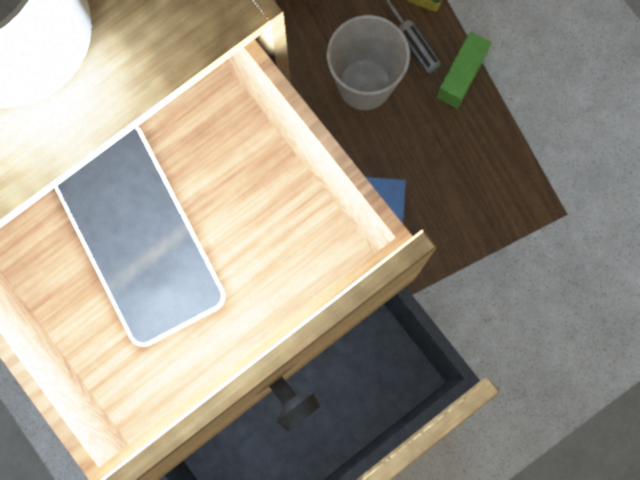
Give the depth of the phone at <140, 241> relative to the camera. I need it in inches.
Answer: ~27.5 inches.
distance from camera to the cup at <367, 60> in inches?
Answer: ~48.6 inches.
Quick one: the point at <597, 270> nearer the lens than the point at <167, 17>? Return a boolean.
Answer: False
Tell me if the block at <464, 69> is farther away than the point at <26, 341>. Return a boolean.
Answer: True
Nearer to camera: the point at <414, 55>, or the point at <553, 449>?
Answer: The point at <414, 55>.
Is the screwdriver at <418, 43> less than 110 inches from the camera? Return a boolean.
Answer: True
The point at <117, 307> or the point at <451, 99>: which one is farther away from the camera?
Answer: The point at <451, 99>.
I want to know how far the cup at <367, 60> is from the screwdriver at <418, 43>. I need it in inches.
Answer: ~2.5 inches.
